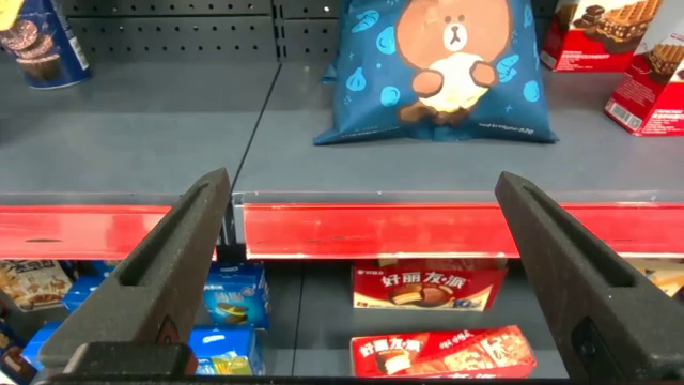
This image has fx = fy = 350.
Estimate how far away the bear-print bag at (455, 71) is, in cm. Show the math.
Physical size ≈ 16.6 cm
Opposite edges: (336, 72), (538, 71)
Size in the image = √((538 - 336)² + (72 - 71)²) = 202 px
Distance = focal length · physical size / size in the image = 350 · 16.6 / 202 = 28.8 cm
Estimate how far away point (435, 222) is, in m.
0.26
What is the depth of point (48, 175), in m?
0.28
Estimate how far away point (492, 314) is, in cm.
65.2
